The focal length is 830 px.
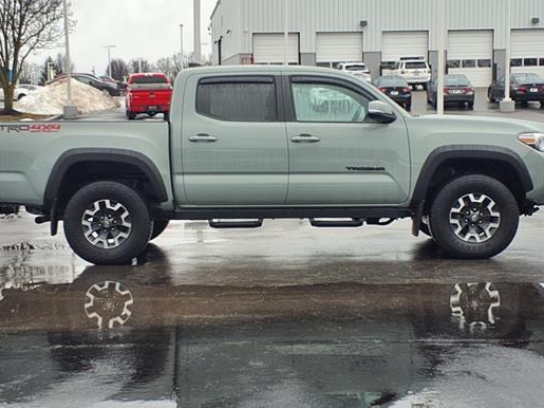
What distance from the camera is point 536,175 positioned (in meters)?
8.75

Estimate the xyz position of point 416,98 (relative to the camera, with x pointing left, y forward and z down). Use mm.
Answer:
(-7979, 46030, -5796)

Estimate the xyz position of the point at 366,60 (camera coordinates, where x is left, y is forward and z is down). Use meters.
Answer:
(-6.23, 55.34, -9.49)

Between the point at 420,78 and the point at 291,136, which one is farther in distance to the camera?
the point at 420,78

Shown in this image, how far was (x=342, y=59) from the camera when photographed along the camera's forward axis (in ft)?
183

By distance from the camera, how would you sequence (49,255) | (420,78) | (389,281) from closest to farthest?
(389,281) < (49,255) < (420,78)

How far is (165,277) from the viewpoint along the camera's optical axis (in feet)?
27.0

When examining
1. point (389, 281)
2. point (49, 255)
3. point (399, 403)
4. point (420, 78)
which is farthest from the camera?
point (420, 78)

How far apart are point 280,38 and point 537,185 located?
4748 centimetres

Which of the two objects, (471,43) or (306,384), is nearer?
(306,384)

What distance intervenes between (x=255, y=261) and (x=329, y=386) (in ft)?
13.1

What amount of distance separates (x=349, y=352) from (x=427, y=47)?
5198cm

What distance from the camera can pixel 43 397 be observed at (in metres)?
4.89

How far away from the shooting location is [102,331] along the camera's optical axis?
6333 millimetres

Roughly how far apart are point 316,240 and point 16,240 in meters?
3.80

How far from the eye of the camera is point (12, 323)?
260 inches

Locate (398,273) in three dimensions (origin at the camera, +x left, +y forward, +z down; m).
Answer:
(-1.26, 8.28, 0.69)

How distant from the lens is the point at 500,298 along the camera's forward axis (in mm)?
7236

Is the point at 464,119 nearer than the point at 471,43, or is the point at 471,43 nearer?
the point at 464,119

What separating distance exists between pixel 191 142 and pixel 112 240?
135 cm

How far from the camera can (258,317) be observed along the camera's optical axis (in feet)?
21.9

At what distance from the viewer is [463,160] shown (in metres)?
8.87

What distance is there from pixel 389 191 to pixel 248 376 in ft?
12.8
